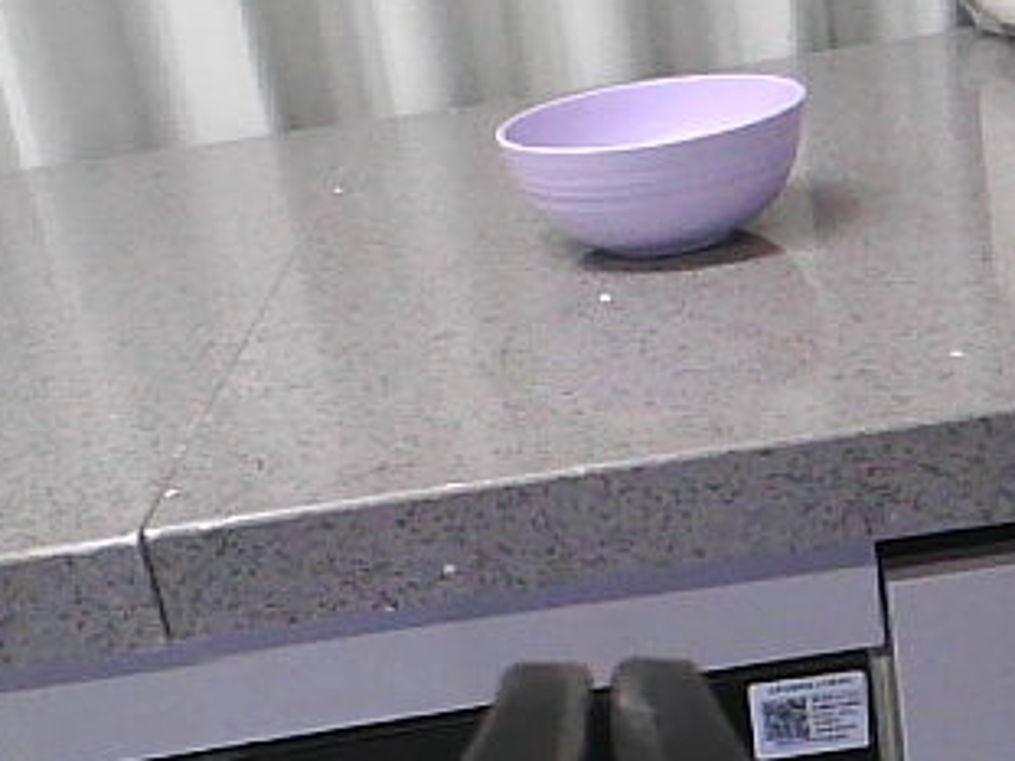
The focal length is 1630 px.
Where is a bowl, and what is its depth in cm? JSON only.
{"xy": [644, 168], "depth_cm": 65.1}
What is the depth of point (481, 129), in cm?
103.6
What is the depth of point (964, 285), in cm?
61.4
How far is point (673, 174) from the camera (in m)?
0.653
